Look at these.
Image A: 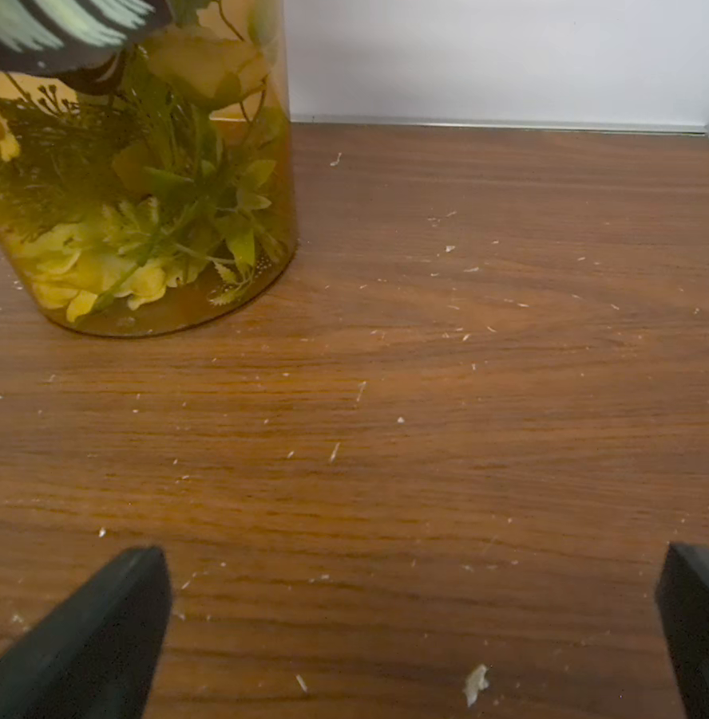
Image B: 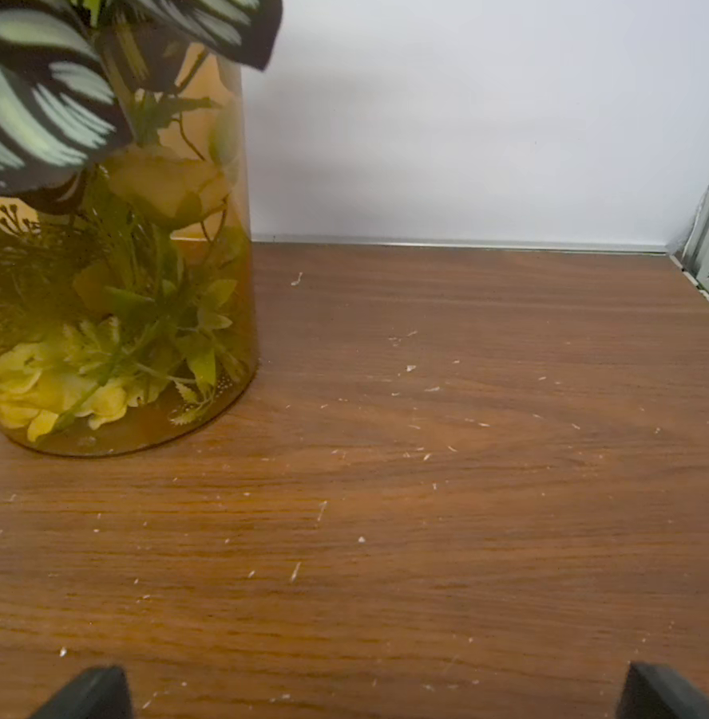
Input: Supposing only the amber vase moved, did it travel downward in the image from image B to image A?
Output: no
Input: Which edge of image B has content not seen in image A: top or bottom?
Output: top
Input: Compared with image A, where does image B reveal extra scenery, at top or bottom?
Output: top
